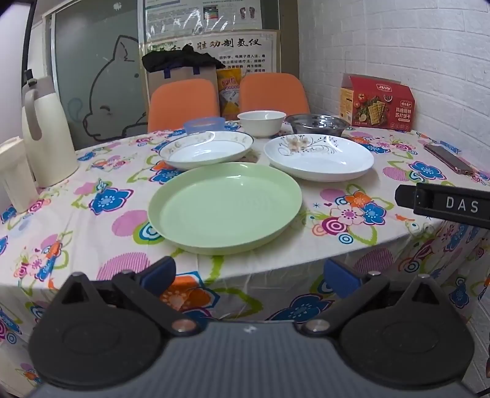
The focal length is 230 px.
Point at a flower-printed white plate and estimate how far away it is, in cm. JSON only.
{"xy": [319, 156], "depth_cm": 39.0}
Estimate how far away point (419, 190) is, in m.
0.104
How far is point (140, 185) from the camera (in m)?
0.338
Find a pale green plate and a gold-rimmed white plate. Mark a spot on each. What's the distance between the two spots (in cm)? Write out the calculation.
Pale green plate: pixel (224, 207), depth ≈ 27.5 cm
Gold-rimmed white plate: pixel (207, 148), depth ≈ 45.5 cm
Difference in the image plane ≈ 13.2 cm
Depth difference = 45.5 - 27.5 = 18.0 cm
Total distance = sqrt(difference in the image plane^2 + depth difference^2) = sqrt(13.2^2 + 18.0^2) = 22.3 cm
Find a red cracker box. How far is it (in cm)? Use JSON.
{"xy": [378, 103], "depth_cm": 55.8}
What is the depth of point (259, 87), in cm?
104.3
